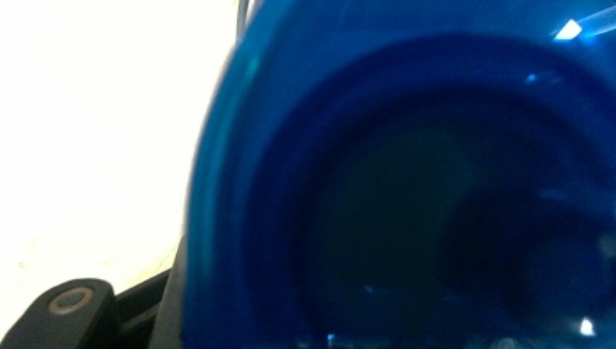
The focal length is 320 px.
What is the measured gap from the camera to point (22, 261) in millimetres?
219

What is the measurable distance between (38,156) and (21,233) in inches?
2.18

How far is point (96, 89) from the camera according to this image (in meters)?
0.21

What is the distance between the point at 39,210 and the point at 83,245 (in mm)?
39

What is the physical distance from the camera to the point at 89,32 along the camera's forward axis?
0.706 feet

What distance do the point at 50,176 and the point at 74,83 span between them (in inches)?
2.63

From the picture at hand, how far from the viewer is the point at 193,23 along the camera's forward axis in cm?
21.3

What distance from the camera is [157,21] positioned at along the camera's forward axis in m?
0.21

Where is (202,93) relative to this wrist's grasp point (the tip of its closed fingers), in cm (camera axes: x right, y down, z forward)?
(-8.1, -6.2, 10.0)

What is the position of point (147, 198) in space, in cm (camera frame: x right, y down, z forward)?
(-11.0, 1.6, 21.6)

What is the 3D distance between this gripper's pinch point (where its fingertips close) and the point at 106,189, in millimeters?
181

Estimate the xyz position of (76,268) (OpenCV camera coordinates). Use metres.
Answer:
(-0.162, 0.065, 0.218)

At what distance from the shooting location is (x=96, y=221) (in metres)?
0.22

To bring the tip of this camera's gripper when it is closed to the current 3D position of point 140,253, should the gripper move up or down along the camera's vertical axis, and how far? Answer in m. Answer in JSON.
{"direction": "down", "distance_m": 0.047}

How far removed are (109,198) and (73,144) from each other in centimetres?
4.5

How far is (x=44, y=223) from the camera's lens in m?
0.22

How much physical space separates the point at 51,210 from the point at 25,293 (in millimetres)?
61

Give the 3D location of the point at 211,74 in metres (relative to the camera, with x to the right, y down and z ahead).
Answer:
(-0.065, -0.068, 0.213)

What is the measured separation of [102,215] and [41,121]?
7.8 centimetres

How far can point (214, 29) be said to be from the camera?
0.21 meters

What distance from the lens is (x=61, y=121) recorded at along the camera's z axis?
216mm
